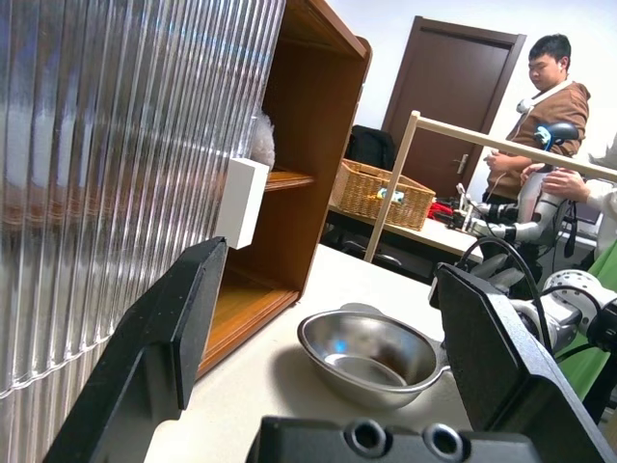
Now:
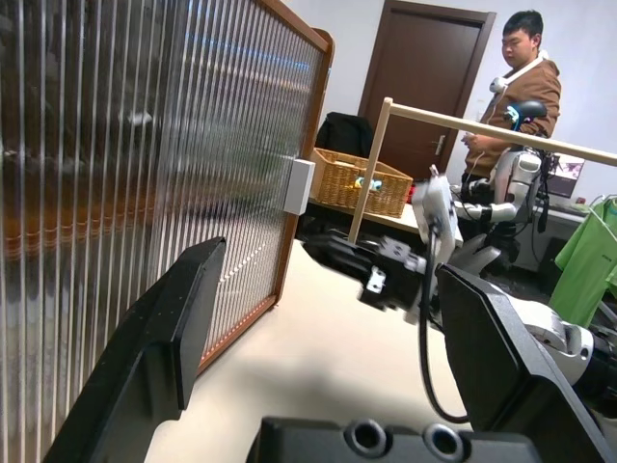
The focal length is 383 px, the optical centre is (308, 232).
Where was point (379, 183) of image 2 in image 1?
[401, 195]
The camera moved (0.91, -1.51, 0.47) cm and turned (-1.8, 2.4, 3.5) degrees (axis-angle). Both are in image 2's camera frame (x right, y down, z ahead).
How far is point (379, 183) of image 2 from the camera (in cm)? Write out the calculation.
In image 1: (401, 195)
Lens distortion: small
Without the rotation = (401, 195) rotated by (1.8, -2.4, -3.5) degrees = (382, 178)
Parallax in y = 178 - 183 = -5 px, too small to triangulate
Estimated depth ≈ 115.9 cm
